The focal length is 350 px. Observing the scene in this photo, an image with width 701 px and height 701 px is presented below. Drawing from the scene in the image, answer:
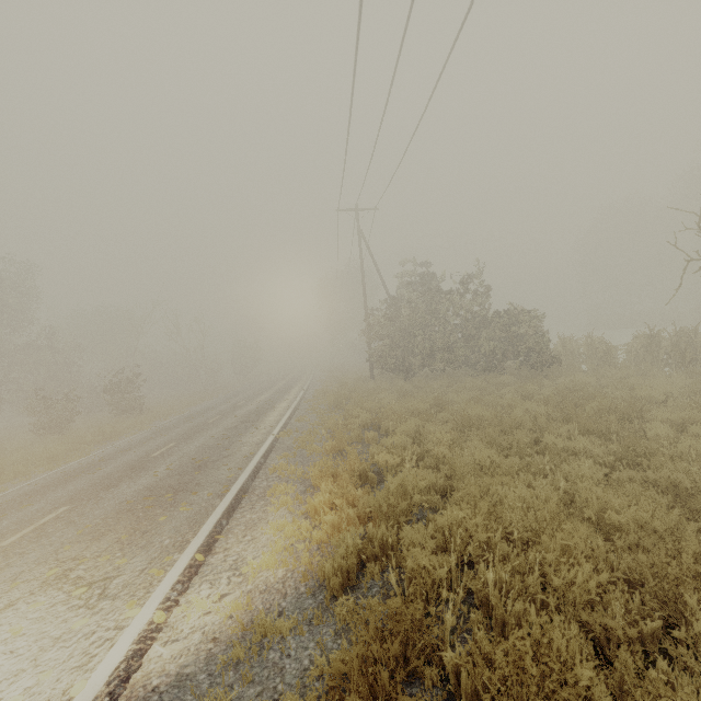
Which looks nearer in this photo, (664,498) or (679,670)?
(679,670)

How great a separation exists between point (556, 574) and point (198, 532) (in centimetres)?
503

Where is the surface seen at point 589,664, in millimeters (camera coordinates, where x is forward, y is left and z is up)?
(2576, -1759, -2306)

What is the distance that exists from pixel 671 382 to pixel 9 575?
16135 mm

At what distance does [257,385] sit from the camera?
35.0 metres

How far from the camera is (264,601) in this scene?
159 inches

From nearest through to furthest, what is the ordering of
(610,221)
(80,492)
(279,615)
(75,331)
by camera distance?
(279,615) < (80,492) < (75,331) < (610,221)

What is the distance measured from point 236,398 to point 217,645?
2273 cm

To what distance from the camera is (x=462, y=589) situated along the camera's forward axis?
3.67 m

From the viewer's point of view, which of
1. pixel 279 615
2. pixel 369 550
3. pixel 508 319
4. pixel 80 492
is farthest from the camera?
pixel 508 319

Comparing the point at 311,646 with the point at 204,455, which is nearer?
the point at 311,646

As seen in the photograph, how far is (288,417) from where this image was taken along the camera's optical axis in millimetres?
14883

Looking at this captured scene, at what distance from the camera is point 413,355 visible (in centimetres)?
2122

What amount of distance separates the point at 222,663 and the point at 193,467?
21.7ft

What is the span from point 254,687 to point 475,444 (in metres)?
5.95

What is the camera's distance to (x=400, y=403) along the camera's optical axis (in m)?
12.7

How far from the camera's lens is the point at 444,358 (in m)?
17.8

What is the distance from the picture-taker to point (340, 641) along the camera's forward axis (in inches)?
132

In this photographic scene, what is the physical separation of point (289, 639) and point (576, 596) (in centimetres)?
277

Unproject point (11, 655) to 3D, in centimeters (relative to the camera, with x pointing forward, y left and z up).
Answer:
(350, 339, -305)

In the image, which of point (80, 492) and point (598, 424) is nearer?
point (598, 424)
